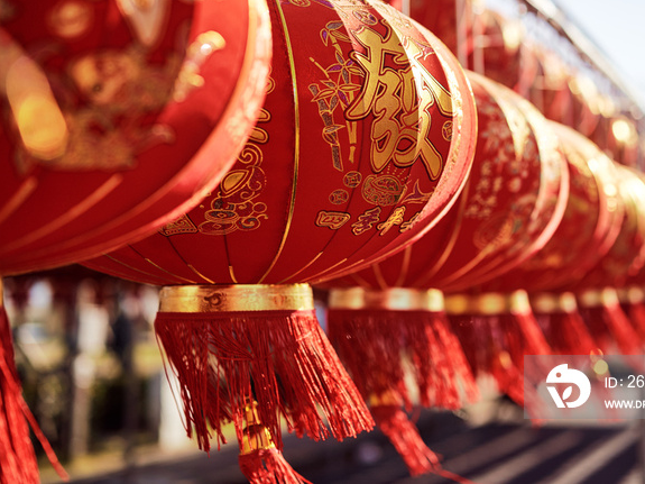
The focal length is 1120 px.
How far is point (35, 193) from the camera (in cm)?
70.7
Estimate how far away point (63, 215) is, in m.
0.73
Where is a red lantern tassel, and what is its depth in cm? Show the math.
Pixel: (256, 363)
Edge pixels: (159, 311), (370, 428)
Apparent size = √((370 − 159)² + (428 − 311)²) = 241 px
Real size ≈ 21.4 cm
Distance from the camera = focal length × real size / apparent size = 1120 × 21.4 / 241 = 99.5 cm
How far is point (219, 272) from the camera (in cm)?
96.3
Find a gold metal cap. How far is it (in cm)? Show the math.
Pixel: (236, 298)
Edge pixels: (159, 299), (313, 297)
Apparent size = √((313 − 159)² + (299 − 297)²) = 154 px
Real size ≈ 13.7 cm
Distance from the camera = focal length × real size / apparent size = 1120 × 13.7 / 154 = 99.6 cm
